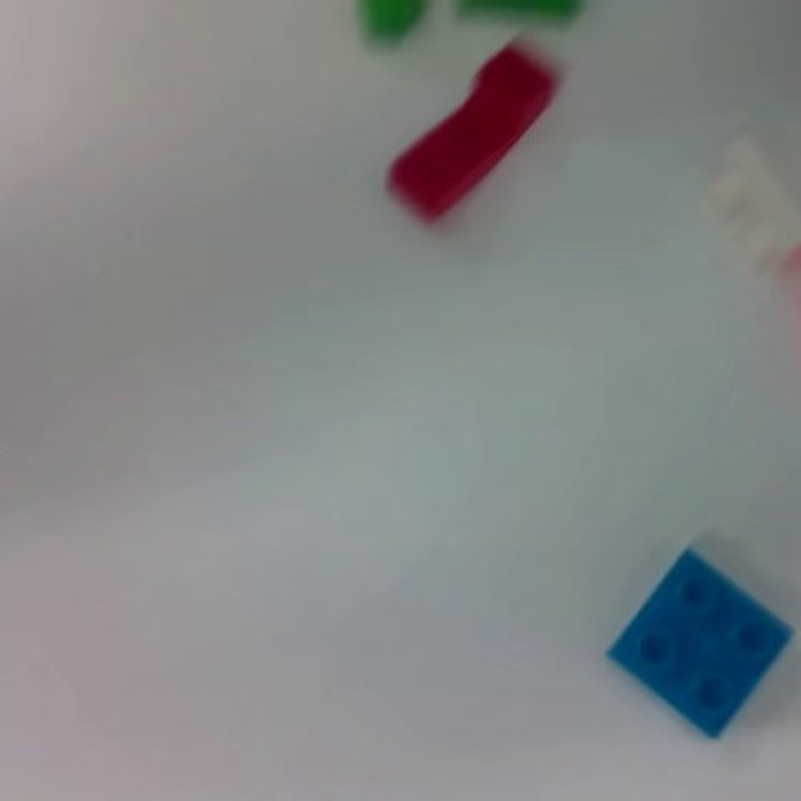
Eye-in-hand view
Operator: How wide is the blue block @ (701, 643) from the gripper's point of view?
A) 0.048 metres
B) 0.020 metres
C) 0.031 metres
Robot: C
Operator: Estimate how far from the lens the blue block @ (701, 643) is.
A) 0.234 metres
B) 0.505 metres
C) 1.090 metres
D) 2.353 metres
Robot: A
